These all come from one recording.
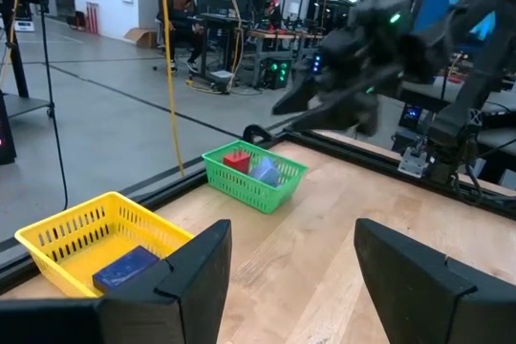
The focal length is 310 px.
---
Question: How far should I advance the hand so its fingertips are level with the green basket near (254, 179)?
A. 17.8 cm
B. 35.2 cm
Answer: B. 35.2 cm

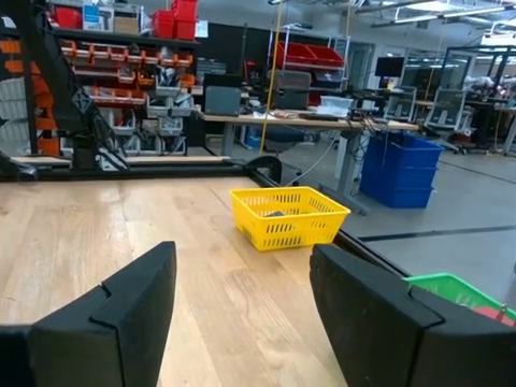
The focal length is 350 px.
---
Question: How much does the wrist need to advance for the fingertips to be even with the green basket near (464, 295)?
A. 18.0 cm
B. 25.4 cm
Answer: A. 18.0 cm

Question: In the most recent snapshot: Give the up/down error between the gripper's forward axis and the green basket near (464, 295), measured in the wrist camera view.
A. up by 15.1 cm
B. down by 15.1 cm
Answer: B. down by 15.1 cm

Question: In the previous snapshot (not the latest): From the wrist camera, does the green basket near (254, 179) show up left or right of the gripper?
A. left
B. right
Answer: A. left

